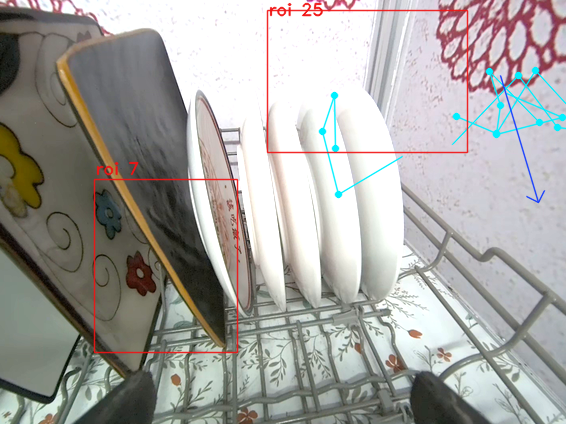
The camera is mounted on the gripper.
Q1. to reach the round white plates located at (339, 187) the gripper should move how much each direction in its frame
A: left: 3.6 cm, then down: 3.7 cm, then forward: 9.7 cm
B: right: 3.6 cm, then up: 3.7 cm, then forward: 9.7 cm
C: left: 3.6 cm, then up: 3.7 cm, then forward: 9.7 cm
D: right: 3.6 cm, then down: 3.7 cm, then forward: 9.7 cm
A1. B: right: 3.6 cm, then up: 3.7 cm, then forward: 9.7 cm

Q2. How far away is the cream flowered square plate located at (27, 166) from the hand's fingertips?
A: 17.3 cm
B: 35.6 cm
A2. A: 17.3 cm

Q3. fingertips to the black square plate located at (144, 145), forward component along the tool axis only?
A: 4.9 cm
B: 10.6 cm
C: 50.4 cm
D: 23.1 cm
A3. B: 10.6 cm

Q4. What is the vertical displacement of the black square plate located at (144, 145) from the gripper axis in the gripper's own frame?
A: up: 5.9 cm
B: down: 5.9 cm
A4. A: up: 5.9 cm

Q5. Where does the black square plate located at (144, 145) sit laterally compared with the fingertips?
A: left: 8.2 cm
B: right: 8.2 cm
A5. A: left: 8.2 cm

